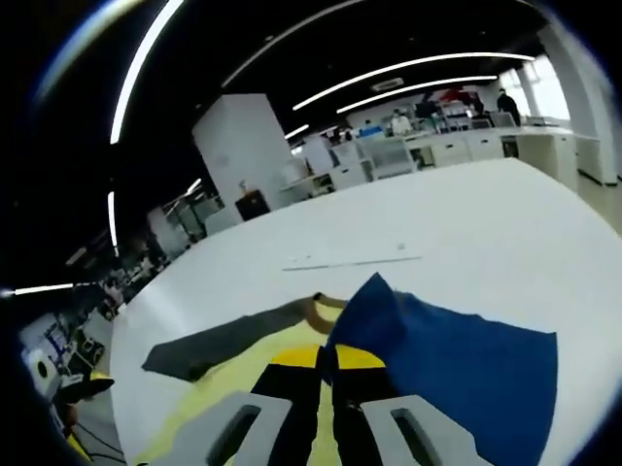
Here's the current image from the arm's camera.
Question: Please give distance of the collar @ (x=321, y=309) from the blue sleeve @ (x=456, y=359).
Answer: 19 centimeters

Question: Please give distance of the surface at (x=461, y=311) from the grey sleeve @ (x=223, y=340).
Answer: 35 centimeters

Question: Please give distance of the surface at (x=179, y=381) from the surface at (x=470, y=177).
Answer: 81 centimeters

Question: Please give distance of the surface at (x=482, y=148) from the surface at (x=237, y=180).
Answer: 314 centimeters

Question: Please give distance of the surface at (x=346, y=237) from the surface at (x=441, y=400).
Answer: 37 centimeters

